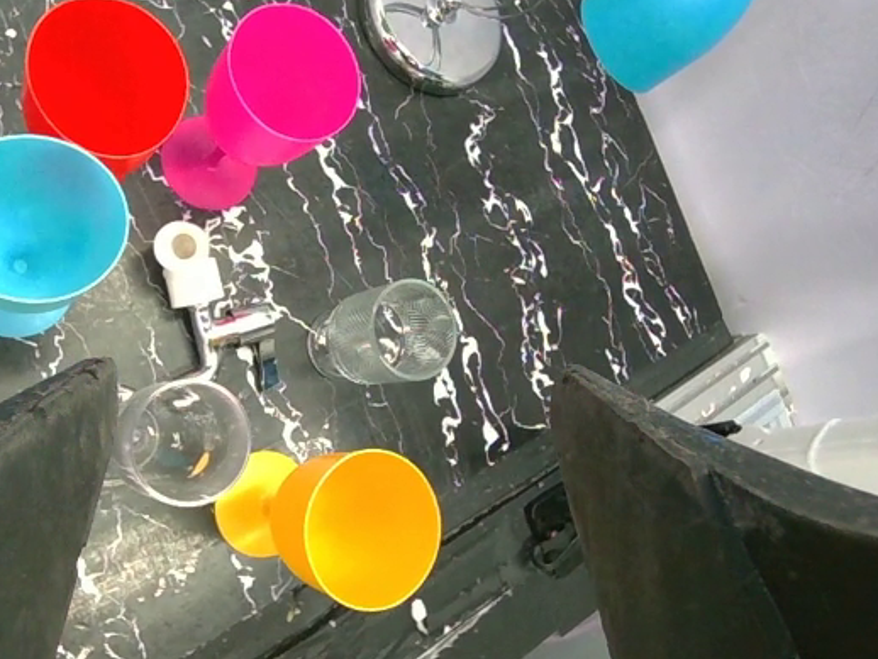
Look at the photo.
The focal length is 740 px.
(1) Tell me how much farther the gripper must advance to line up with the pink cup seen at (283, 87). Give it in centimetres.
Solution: 32.5
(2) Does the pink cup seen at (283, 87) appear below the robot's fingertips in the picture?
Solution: no
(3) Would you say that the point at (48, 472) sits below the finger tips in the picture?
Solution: yes
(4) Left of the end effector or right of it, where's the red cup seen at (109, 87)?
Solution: left
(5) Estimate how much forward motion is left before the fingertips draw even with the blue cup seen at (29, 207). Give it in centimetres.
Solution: 20.7
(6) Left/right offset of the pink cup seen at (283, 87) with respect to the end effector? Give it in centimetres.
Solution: left by 3.6
